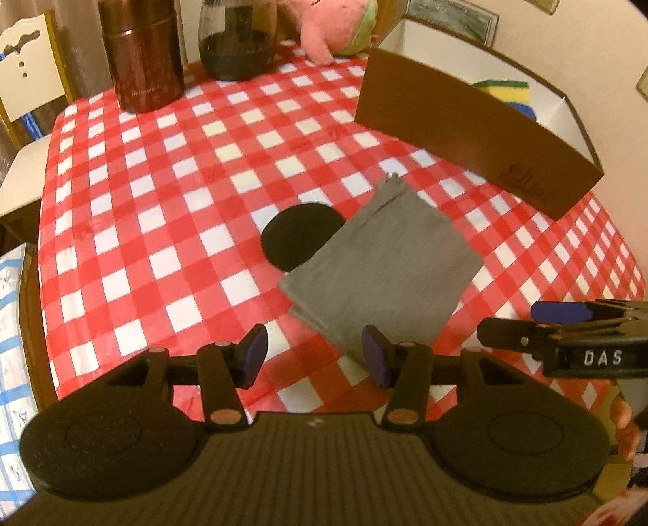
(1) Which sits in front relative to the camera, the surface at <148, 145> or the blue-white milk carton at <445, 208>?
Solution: Not in the image.
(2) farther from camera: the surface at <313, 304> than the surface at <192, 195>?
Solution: No.
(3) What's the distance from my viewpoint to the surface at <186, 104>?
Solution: Roughly 14.6 in.
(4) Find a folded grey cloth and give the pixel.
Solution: <380, 266>
